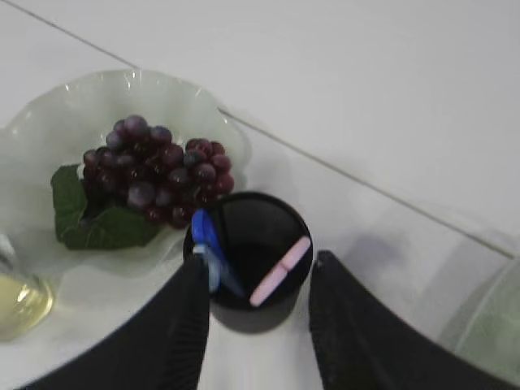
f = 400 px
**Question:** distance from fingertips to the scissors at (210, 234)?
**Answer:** 0.135 m

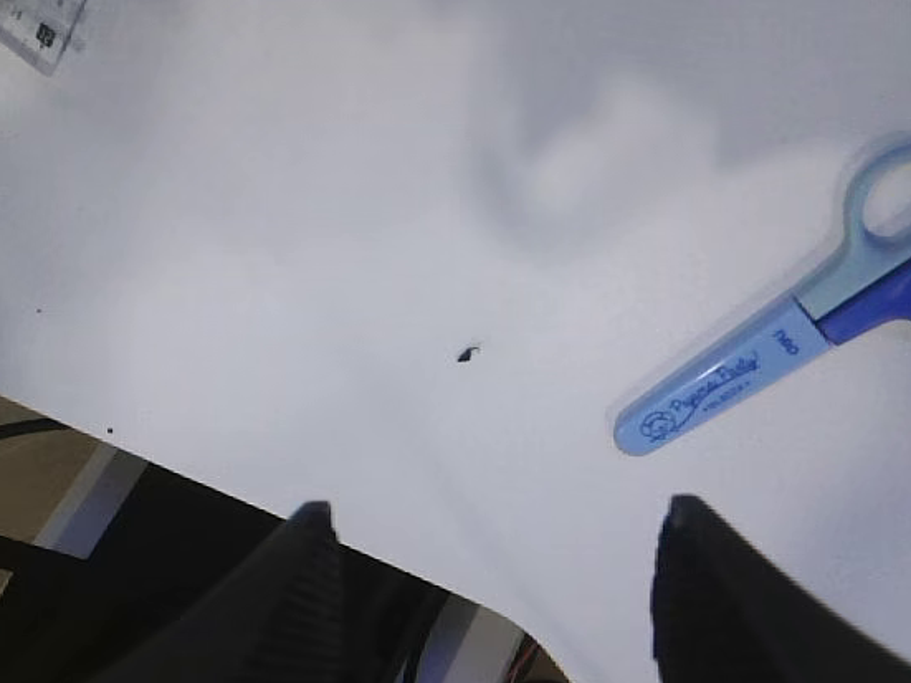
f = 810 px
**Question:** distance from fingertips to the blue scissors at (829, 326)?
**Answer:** 0.140 m

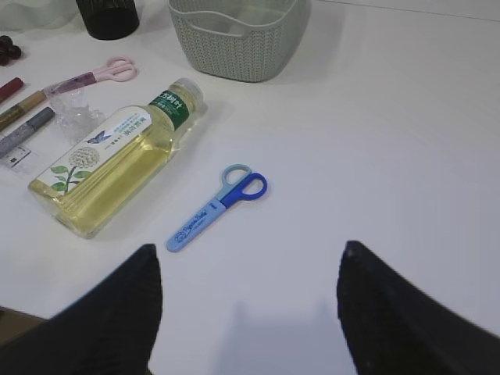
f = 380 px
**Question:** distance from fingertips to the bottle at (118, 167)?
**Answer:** 0.281 m

